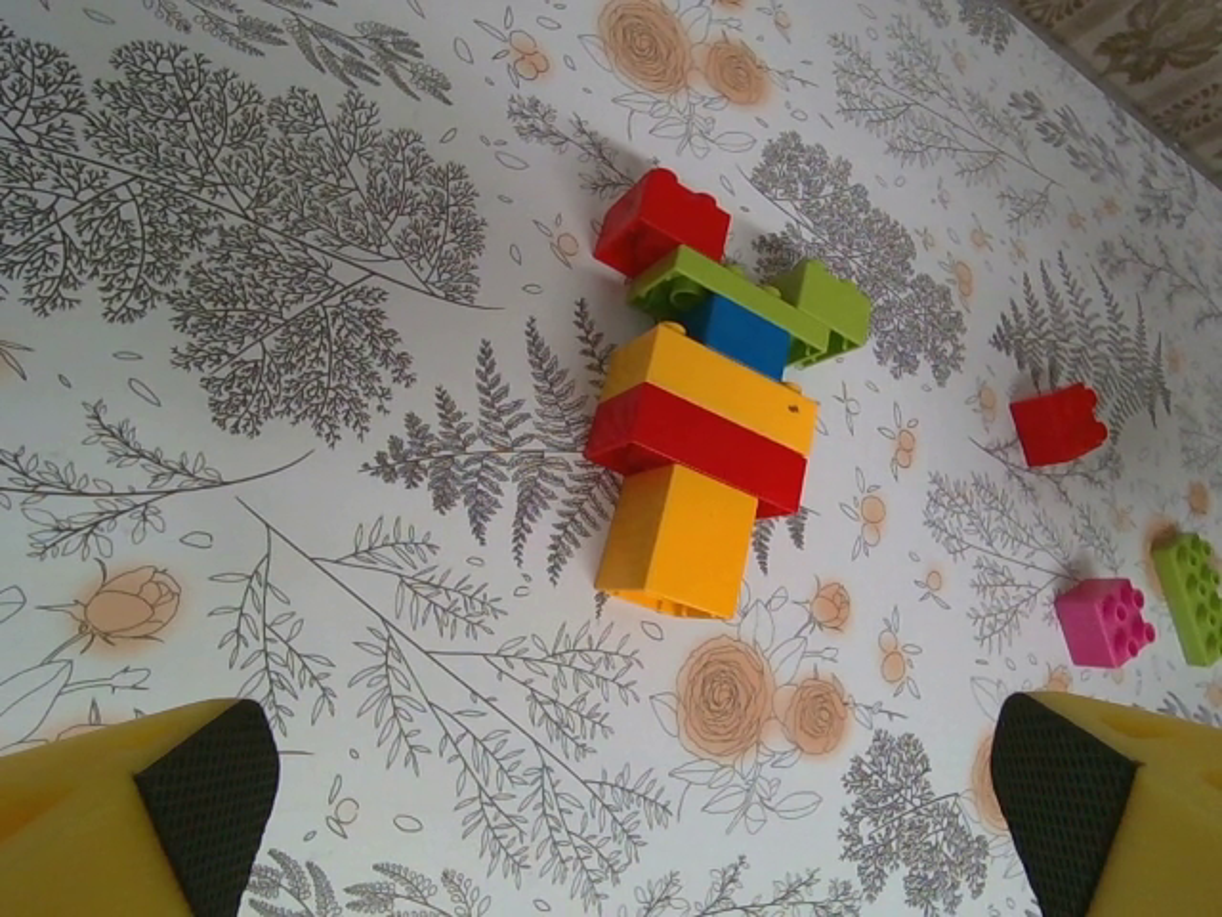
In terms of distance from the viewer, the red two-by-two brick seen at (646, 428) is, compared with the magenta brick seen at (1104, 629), closer.
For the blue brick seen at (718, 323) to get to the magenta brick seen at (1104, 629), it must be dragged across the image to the right.
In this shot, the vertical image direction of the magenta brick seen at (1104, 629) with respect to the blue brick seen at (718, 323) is down.
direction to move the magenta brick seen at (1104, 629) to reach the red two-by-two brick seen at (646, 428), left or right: left
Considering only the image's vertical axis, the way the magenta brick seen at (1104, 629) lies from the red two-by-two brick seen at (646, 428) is down.
